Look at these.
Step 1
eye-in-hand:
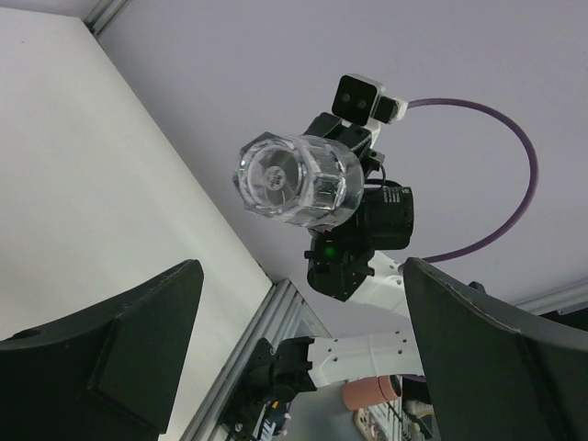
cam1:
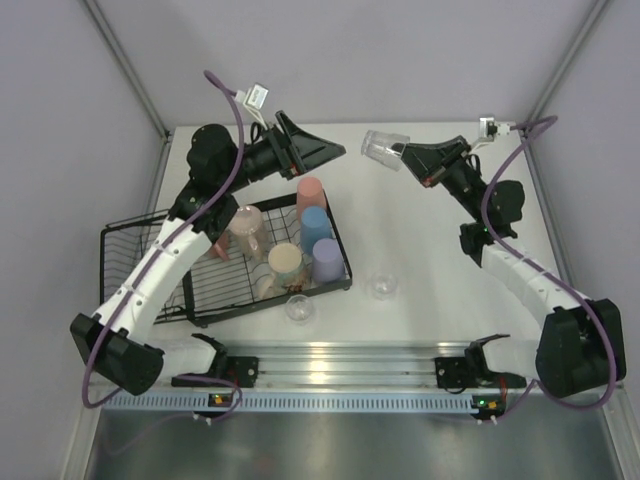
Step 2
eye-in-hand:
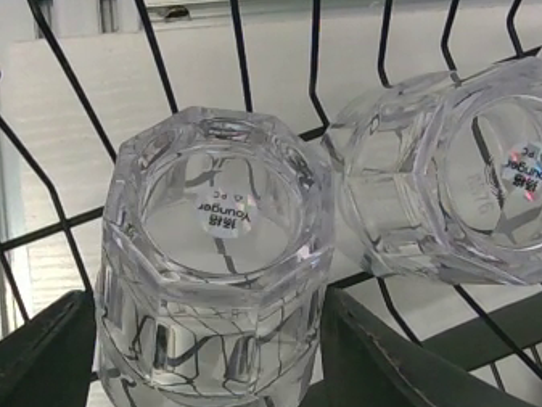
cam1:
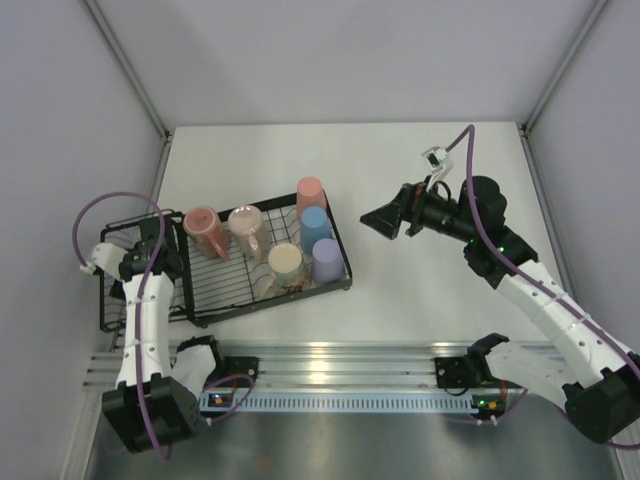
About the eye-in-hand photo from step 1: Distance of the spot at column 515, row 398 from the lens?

2.8 inches

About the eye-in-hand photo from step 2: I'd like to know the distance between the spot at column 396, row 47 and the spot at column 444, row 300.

4.5 inches

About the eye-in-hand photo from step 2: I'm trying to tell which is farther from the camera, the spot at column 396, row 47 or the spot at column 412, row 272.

The spot at column 396, row 47

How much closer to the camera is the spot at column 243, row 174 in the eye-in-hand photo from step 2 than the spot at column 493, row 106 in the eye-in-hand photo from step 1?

20.1 inches

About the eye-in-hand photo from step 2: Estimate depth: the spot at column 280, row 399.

6.0 inches

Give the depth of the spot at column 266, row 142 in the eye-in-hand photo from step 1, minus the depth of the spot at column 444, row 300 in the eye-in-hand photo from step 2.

-3.2 inches

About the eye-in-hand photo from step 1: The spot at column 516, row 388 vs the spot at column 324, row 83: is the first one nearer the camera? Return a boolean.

True

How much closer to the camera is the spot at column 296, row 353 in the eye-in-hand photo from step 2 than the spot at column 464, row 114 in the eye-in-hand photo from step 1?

20.7 inches

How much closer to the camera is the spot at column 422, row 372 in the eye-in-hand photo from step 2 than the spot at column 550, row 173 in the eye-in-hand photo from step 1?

22.8 inches

